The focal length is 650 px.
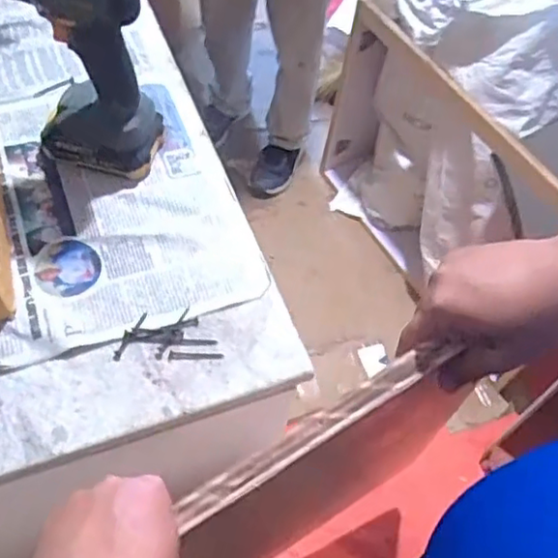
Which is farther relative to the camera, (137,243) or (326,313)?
(326,313)

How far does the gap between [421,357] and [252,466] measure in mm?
143

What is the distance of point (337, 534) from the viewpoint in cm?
135.1

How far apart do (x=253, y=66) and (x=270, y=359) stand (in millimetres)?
1659

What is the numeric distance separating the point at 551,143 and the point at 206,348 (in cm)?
109.5

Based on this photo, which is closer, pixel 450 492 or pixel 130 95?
pixel 130 95

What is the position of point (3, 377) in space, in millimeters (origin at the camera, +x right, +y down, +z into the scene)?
(-236, 84, 550)

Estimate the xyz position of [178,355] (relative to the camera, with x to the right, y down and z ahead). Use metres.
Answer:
(-0.089, 0.067, 0.571)

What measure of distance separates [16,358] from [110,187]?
0.200 m

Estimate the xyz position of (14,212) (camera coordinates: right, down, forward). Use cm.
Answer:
(-26.2, -6.6, 63.8)

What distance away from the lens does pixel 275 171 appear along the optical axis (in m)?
1.825

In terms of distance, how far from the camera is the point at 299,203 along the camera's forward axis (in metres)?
1.811

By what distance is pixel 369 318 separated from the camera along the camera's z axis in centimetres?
178.1

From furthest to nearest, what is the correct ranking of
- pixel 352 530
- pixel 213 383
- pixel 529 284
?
pixel 352 530, pixel 213 383, pixel 529 284

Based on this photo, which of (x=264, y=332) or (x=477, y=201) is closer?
(x=264, y=332)

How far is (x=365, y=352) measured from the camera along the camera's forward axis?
5.221 ft

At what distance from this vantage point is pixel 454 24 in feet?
3.990

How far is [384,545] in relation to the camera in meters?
1.348

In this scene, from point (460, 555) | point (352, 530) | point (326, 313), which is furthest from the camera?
point (326, 313)

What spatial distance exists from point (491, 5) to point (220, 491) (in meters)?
1.010

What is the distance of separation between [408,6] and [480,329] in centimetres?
109.6

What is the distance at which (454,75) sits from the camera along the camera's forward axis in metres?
1.284

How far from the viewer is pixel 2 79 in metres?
0.731
